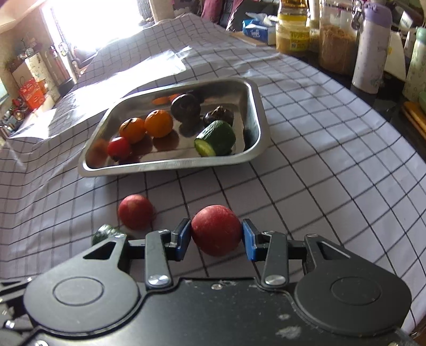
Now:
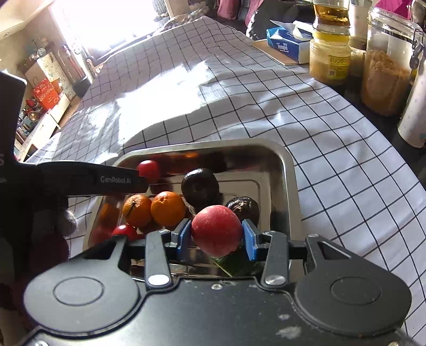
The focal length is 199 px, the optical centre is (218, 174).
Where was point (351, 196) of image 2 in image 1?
[309, 114]
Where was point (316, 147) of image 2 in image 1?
[278, 87]
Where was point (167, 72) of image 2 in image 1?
[156, 55]
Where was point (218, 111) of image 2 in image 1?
[200, 72]
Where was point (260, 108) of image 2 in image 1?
[234, 69]
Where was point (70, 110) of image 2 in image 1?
hidden
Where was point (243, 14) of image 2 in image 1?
[225, 20]
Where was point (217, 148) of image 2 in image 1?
[199, 84]
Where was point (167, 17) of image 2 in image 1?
[151, 22]
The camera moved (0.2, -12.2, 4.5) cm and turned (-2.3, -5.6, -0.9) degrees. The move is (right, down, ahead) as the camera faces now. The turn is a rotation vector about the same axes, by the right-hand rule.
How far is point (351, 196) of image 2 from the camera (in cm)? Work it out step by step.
Same point in image 1: (309, 114)
Lens distortion: too large to triangulate
Estimated depth ≈ 19.7 cm
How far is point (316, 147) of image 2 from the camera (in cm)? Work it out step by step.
Same point in image 1: (278, 87)
Lens distortion: too large to triangulate
Estimated depth ≈ 24.8 cm
